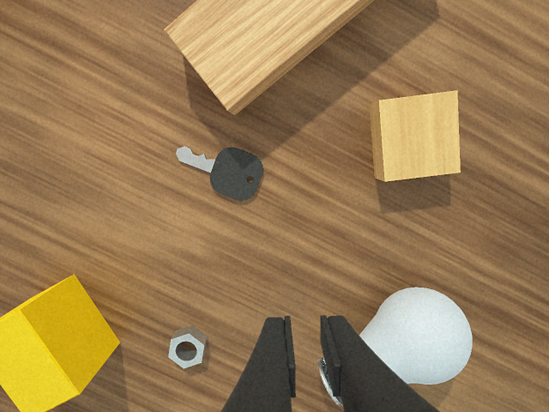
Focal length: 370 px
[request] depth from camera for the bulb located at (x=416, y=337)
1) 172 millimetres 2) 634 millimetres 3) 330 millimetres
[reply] 1) 172 millimetres
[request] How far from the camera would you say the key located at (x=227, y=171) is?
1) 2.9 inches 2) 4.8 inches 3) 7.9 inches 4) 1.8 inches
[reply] 3) 7.9 inches
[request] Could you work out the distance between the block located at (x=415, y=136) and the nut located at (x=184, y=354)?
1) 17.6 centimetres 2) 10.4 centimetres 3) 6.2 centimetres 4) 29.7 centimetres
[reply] 1) 17.6 centimetres
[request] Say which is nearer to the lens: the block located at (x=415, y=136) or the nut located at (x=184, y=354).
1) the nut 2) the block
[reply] 2) the block
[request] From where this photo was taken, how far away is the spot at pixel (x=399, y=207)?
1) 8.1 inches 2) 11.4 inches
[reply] 1) 8.1 inches
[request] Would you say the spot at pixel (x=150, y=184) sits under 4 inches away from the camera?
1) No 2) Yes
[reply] 1) No
